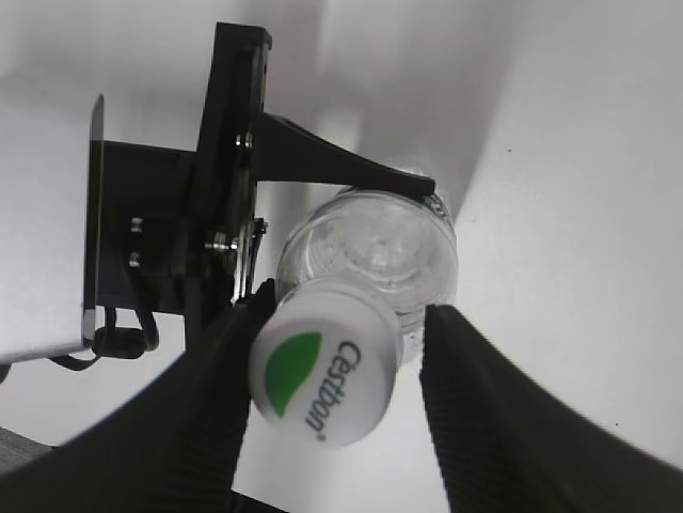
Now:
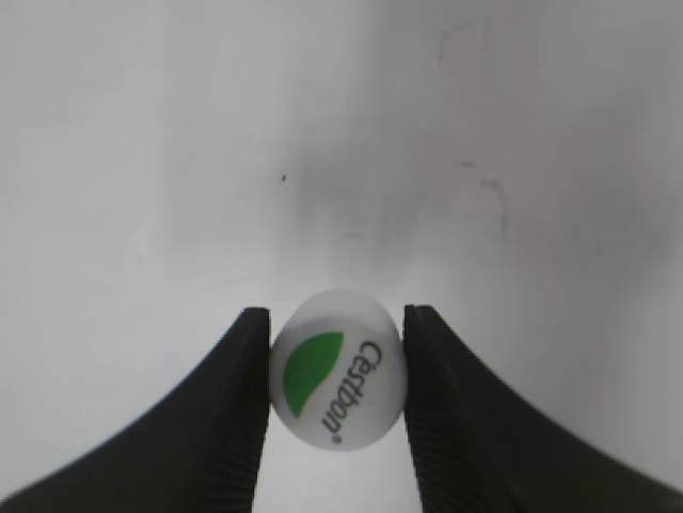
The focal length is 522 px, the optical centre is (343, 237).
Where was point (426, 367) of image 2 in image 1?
on the gripper
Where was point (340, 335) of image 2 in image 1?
moved
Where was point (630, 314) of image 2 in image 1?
out of view
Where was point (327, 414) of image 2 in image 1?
moved
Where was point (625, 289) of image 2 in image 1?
out of view
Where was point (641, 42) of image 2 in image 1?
out of view
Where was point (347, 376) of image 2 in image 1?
moved
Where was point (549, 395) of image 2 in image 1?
out of view
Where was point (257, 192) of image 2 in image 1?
out of view
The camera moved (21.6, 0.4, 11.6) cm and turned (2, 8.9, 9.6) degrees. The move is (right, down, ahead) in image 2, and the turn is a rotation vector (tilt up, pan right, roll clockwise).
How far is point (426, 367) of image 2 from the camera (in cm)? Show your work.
Same point in image 1: it moves with the camera, so can't triangulate
Depth ≈ 9.4 cm
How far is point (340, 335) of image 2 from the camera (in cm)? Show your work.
Same point in image 1: it moved, so can't triangulate
Depth ≈ 10.2 cm
